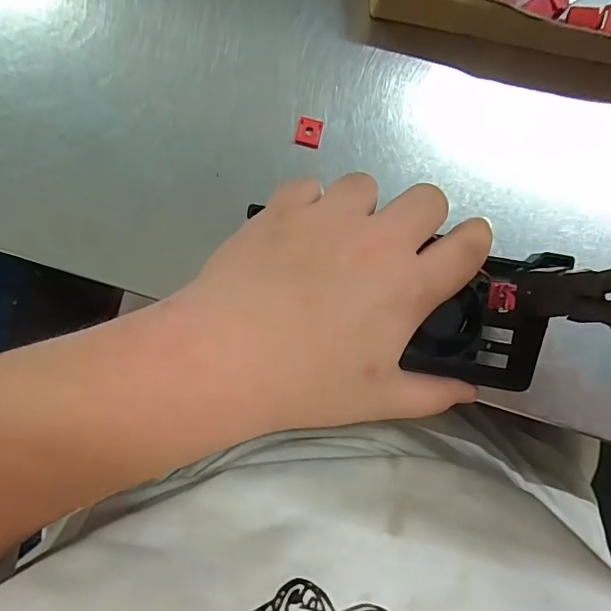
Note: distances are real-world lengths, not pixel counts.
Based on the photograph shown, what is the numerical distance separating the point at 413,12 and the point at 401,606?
28.8cm

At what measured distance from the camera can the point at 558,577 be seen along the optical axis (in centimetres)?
22.9

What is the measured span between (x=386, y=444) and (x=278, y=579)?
11.3cm

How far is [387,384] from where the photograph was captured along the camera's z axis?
20.7 centimetres

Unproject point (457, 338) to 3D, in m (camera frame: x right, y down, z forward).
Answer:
(0.070, 0.015, 0.227)

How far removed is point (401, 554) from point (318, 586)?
4.5 centimetres

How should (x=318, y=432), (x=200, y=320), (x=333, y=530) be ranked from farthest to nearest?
(x=318, y=432) → (x=333, y=530) → (x=200, y=320)

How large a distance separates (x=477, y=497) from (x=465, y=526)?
0.066ft

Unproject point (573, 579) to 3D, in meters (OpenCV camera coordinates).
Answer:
(0.125, 0.128, 0.230)

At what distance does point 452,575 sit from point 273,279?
16.0 cm

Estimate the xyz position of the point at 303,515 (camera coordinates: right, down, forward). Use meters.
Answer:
(-0.001, 0.101, 0.238)

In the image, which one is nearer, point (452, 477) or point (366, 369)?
point (366, 369)

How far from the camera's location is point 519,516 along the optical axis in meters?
0.26

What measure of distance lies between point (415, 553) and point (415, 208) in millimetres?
160

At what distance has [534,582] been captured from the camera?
0.22 meters

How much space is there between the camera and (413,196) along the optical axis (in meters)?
0.21

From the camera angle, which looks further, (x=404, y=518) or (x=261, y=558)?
(x=404, y=518)

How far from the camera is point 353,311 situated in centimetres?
18.2

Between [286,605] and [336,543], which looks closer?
[286,605]

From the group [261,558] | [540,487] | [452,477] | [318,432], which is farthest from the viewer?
[540,487]

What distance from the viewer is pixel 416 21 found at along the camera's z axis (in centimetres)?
26.2

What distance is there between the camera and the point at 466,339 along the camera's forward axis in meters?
0.23

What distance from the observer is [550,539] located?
249 millimetres
